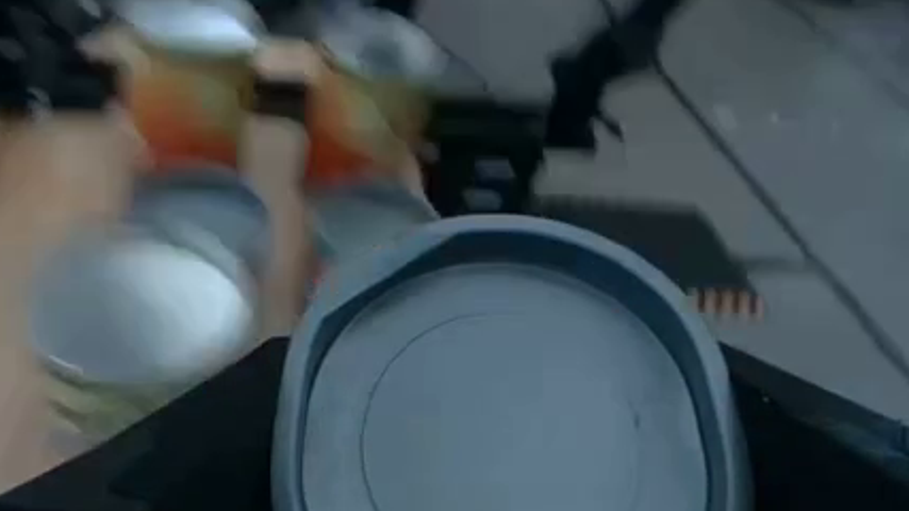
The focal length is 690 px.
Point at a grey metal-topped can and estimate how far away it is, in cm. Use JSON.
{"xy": [188, 15], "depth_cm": 36.3}
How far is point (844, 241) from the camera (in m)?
2.509
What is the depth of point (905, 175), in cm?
305.8
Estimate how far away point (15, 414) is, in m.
0.440
